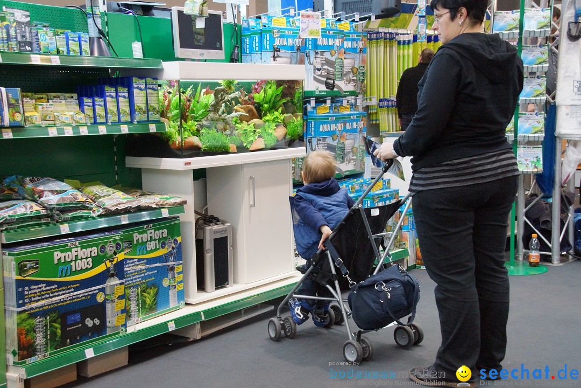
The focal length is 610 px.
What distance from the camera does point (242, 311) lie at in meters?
4.21

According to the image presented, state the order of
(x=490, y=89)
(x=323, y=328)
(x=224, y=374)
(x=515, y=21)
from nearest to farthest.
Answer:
(x=490, y=89)
(x=224, y=374)
(x=323, y=328)
(x=515, y=21)

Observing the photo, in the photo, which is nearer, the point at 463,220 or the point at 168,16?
the point at 463,220

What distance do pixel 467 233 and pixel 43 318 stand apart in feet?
6.89

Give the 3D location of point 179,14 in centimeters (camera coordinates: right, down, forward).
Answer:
(-70, -114, 386)

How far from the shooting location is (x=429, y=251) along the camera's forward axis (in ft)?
9.37

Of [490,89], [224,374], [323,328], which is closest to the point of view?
[490,89]

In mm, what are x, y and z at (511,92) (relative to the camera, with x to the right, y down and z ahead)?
(1006, -462, 2766)

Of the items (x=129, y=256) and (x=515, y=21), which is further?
(x=515, y=21)

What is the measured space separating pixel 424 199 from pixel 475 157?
0.97 feet

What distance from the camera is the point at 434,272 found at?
2.87m

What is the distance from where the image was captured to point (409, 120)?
5.72m

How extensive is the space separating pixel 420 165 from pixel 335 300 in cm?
113

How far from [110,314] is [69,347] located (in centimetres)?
27

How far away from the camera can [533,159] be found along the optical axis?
5.35m

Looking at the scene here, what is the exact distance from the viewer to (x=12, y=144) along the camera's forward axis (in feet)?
11.4

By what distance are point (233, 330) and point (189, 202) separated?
0.93m

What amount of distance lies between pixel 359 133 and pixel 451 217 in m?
2.88

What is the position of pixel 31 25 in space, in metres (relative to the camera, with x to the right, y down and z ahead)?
(-1.37, -0.89, 3.21)

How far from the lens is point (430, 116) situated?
2.67 m

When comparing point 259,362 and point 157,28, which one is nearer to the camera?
point 259,362

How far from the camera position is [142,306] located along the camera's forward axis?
3561 millimetres

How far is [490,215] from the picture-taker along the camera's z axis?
2.84 metres
